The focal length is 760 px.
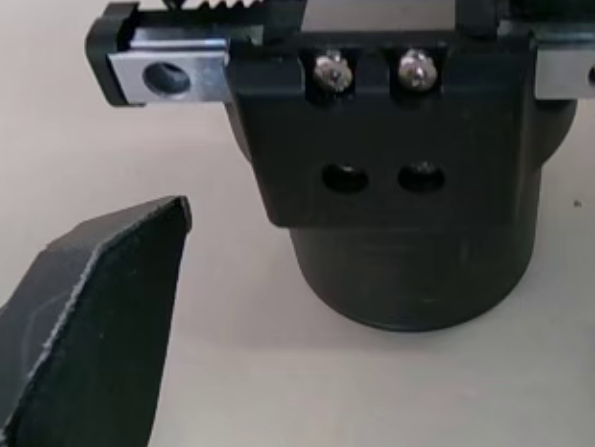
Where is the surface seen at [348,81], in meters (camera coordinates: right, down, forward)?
(0.006, -0.017, 0.089)

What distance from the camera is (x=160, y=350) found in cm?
9.6

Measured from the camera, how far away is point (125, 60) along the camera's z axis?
0.338ft

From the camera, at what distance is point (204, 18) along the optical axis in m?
0.105

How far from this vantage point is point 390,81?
0.087 m

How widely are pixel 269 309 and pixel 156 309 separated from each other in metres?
0.056

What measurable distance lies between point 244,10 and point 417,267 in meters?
0.050

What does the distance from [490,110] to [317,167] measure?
0.94 inches

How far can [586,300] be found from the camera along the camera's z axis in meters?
0.136

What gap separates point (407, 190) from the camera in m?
0.099

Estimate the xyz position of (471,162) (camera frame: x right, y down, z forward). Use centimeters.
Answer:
(2.2, -0.8, 9.3)

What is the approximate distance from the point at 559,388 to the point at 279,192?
0.062 metres

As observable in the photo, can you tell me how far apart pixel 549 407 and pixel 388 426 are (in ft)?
0.089

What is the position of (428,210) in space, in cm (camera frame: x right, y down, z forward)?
(1.8, -0.2, 10.1)

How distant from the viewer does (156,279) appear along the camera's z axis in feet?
0.308

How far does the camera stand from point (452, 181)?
9.7 cm

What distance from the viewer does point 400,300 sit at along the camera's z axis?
13.2 cm
